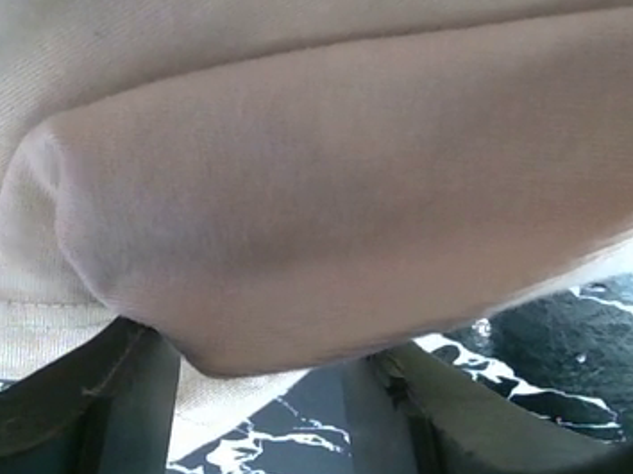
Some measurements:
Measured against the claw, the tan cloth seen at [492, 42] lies right.
